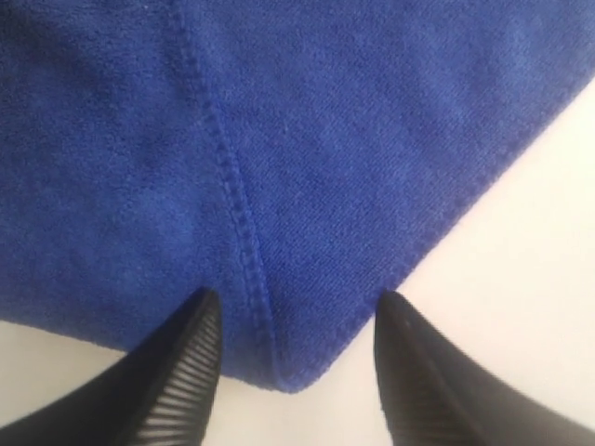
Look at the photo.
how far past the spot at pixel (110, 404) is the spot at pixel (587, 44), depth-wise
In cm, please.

7.2 centimeters

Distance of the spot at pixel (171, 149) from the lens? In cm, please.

14.6 centimeters

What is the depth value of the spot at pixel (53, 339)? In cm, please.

16.1 centimeters

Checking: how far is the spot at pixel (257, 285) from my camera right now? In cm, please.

14.0 centimeters

